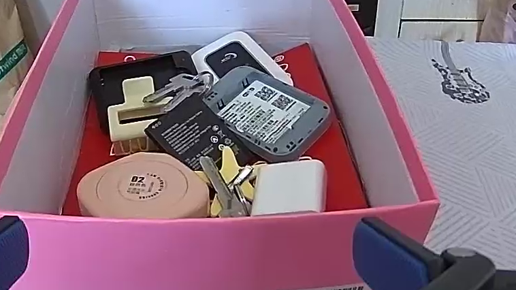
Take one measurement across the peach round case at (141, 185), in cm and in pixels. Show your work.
Physical size ≈ 8.2 cm
Edge pixels: (76, 185), (207, 185)
Size in the image = 207 - 76 = 131 px
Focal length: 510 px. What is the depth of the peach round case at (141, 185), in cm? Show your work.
Depth = focal length · physical size / size in the image = 510 · 8.2 / 131 = 31.9 cm
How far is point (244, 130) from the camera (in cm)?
36.2
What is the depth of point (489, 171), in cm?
34.9
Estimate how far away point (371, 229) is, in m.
0.126
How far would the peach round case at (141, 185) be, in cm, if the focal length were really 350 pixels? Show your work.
Depth = focal length · physical size / size in the image = 350 · 8.2 / 131 = 21.9 cm
